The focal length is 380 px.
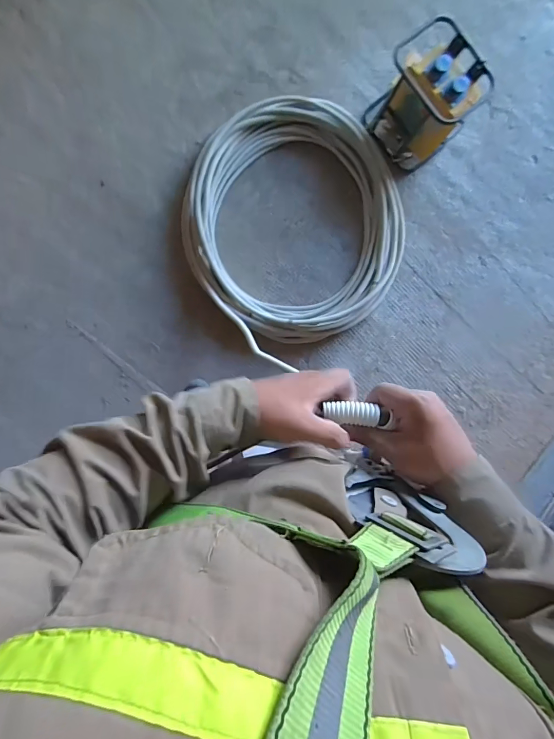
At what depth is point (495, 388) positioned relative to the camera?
153.3 cm

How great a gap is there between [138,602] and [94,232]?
1.499 metres

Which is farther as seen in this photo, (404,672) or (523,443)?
(523,443)

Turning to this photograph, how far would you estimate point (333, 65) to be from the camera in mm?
1460

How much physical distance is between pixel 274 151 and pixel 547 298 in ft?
4.084

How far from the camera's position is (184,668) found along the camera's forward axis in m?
0.145

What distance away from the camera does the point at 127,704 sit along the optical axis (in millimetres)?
132

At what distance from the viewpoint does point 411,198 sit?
4.785 ft

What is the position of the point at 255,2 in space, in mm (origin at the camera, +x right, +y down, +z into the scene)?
(-80, -1364, 1412)

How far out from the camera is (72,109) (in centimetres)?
136.6

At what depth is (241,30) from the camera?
144.4 centimetres

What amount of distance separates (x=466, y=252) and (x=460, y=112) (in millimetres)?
488

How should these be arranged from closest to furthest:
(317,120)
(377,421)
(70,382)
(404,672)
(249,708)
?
(249,708), (404,672), (377,421), (317,120), (70,382)

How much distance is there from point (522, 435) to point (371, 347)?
709 millimetres

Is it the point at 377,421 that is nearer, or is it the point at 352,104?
the point at 377,421

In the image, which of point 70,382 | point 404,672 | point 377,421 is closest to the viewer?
point 404,672

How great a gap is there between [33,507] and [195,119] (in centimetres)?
155.1

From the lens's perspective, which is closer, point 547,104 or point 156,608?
point 156,608

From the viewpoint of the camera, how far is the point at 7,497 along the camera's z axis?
0.281m

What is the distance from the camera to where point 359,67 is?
4.711 ft

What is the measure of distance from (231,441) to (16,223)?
1454 mm

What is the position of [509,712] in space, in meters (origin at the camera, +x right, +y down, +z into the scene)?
(0.114, 0.169, 0.187)

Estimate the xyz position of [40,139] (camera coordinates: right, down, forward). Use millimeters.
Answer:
(-850, -825, 1362)
